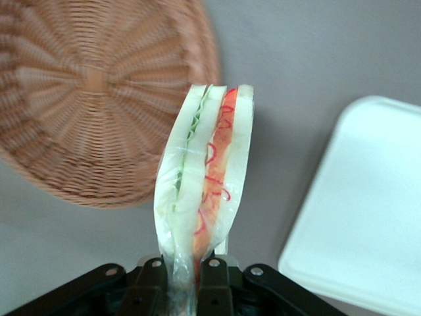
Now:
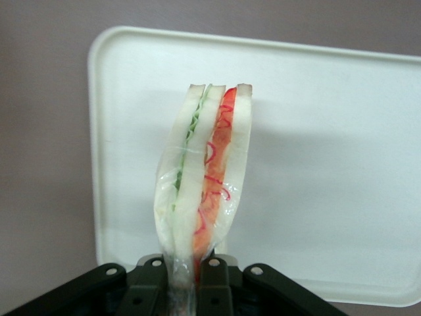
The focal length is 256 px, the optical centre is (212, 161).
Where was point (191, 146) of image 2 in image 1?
moved
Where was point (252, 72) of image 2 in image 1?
out of view
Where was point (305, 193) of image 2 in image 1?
out of view
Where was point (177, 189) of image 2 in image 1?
moved
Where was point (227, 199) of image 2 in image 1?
moved
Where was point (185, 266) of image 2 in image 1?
moved
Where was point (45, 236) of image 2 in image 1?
[239, 235]
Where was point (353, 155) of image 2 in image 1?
out of view
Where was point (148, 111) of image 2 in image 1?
[368, 162]
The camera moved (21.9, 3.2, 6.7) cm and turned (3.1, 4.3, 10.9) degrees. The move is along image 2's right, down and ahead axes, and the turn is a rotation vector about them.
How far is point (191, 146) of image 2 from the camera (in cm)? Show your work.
Same point in image 1: it moved, so can't triangulate
Depth by eye ~ 15.4 cm
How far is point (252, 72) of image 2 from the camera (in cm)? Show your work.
Same point in image 1: out of view, so can't triangulate
Depth by eye ~ 23.1 cm
